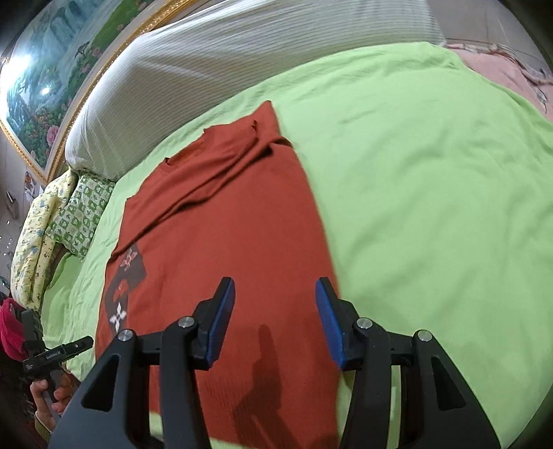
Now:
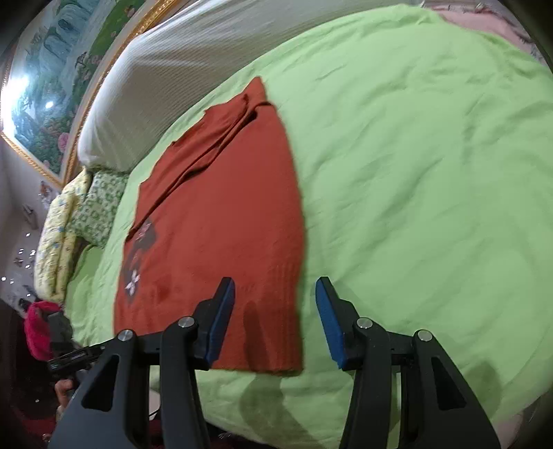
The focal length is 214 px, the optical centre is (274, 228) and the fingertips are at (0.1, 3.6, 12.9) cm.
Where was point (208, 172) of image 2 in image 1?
[208, 206]
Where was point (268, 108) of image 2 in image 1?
[286, 149]
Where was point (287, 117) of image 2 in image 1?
[307, 162]
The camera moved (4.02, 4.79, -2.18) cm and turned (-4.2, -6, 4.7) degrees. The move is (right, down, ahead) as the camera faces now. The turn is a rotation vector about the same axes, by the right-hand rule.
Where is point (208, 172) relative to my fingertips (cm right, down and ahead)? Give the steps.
Match in image 1: (208, 206)
Lens distortion: too large to triangulate
Depth ~ 31.0 cm
Right of the camera ~ -10.1 cm
Down from the camera ~ -8.7 cm
From the fingertips = (right, down, depth) - fingertips = (-10.1, -8.7, 31.0) - (0.1, 3.6, 12.9) = (-10.2, -12.3, 18.1) cm
If I closed now, would that point be between the fingertips? no
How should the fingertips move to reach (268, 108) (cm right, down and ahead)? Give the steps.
Match in image 1: (286, 149)
Lens distortion: significant, but it mostly cancels in the depth
With the camera's turn undone = (286, 149) rotated by (4.2, 6, -4.7) degrees = (302, 128)
Disparity in x = 302 - 268 = 34 px
Pixels from centre = 302 - 274 = 28 px
Depth = (focal length * move right - pixels from centre * move ahead) / disparity = (214 * 4.02 - 28 * (-2.18)) / 34 = (860.28 - (-61.04)) / 34 = 921.32 / 34 = 27.1 cm
Right of the camera ~ -0.8 cm
Down from the camera ~ -17.1 cm
From the fingertips = (right, down, depth) - fingertips = (-0.8, -17.1, 27.1) - (0.1, 3.6, 12.9) = (-0.9, -20.7, 14.2) cm
If I closed now, would that point be between the fingertips? no
